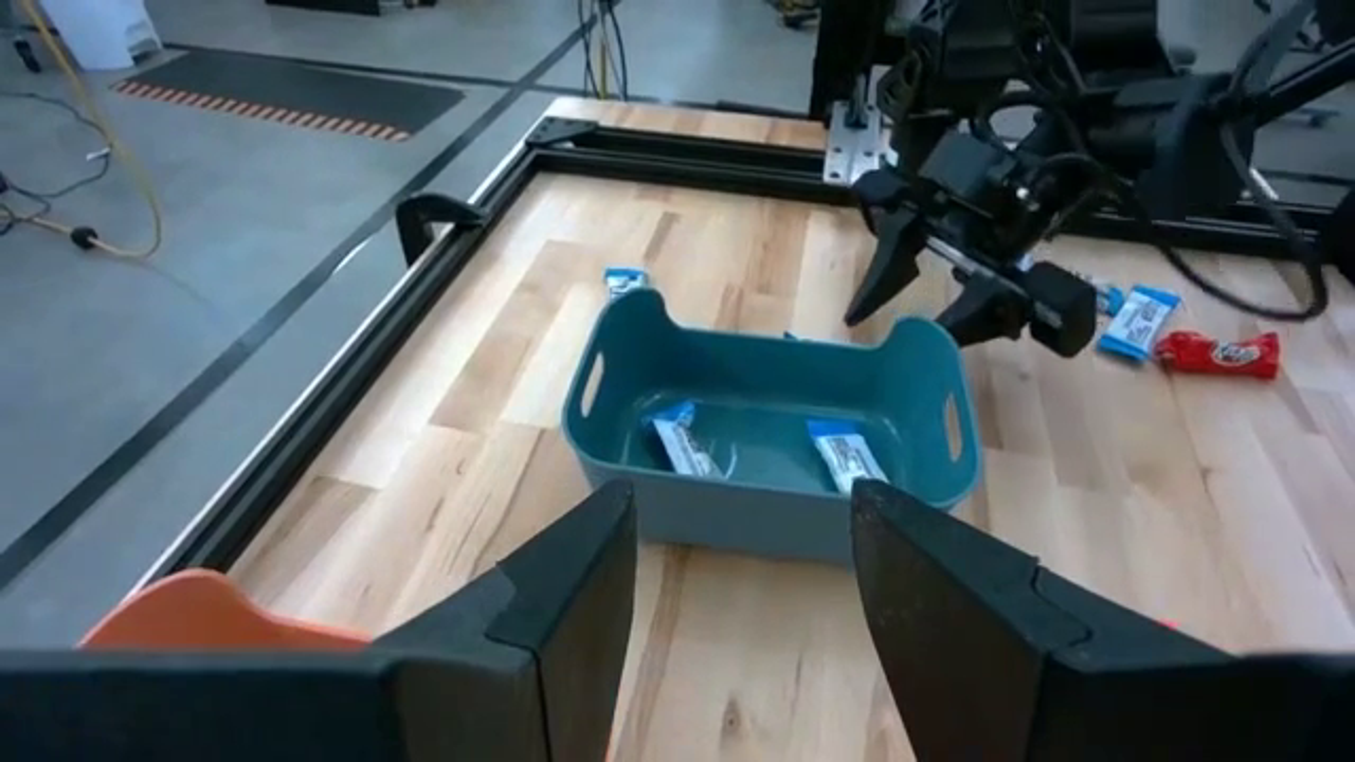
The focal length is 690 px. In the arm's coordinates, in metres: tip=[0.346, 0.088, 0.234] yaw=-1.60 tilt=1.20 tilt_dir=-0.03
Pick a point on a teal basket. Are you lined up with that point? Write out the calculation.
Teal basket: pixel (765, 382)
Going straight down, the gripper lands: below the image
Offset right in the image ~ 0.041 m
Offset up in the image ~ 0.262 m
Image right, in the arm's axes = (cos(yaw), sin(yaw)) = (cos(-1.60), sin(-1.60)) = (-0.029, -1.000)
Image up, in the arm's axes = (-sin(yaw), cos(yaw)) = (1.000, -0.029)
Move = offset right * image right + offset up * image up = 0.041 * (-0.029, -1.000) + 0.262 * (1.000, -0.029) = (0.261, -0.049) m
Target = tip + move = (0.346, 0.088) + (0.261, -0.049) = (0.607, 0.039) m
Length of the move = sqrt(0.261**2 + (-0.049)**2) = 0.266 m
Lined up (within 0.02 m)? 0.266 >= 0.02, so no
